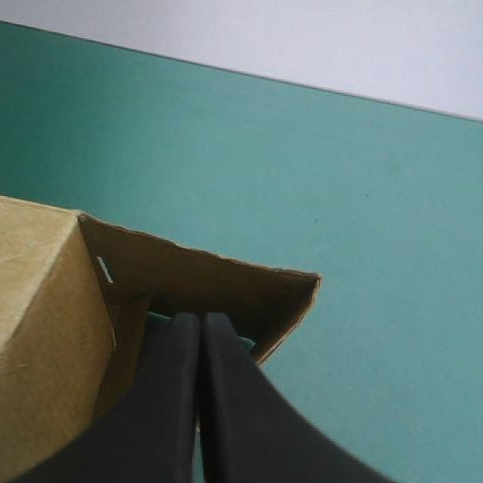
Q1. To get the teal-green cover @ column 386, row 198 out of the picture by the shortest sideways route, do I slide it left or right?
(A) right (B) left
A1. (A)

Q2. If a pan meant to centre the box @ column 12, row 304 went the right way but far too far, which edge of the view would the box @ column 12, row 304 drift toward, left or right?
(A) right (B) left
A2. (A)

